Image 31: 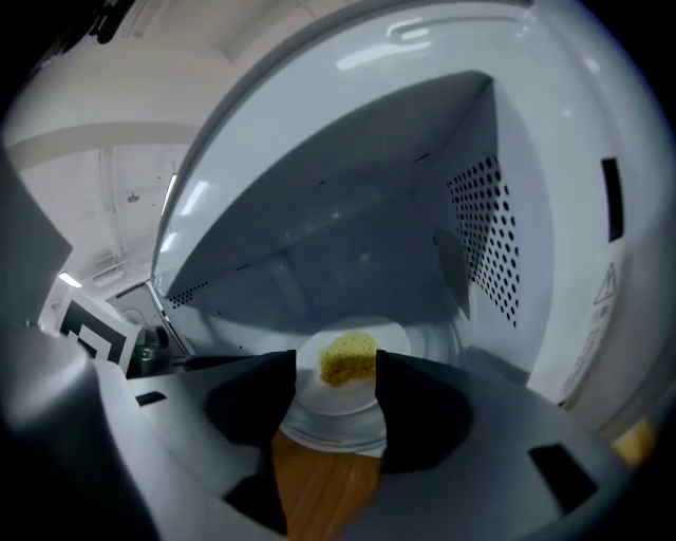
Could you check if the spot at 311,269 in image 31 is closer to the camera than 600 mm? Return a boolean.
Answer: True
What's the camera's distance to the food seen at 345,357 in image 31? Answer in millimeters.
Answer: 181
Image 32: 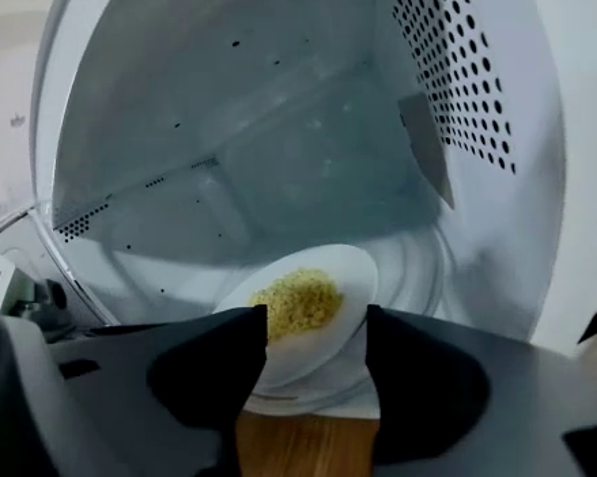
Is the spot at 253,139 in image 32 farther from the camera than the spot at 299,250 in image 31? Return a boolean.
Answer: False
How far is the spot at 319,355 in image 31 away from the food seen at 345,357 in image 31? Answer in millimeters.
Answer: 41
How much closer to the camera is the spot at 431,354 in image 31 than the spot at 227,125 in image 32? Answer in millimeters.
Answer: 92
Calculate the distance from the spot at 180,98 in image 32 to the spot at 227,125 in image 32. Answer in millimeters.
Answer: 104
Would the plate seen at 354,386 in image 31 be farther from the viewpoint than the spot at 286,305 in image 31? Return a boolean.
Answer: False
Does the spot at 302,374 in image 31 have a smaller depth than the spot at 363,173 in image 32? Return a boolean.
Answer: True
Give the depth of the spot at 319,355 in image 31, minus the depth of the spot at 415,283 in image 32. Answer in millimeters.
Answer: 71
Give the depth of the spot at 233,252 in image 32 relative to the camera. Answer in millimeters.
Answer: 333
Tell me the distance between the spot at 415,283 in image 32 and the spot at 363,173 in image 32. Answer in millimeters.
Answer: 182
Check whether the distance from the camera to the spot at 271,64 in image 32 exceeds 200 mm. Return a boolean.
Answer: False
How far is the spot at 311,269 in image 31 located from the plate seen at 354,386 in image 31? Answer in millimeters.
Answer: 255
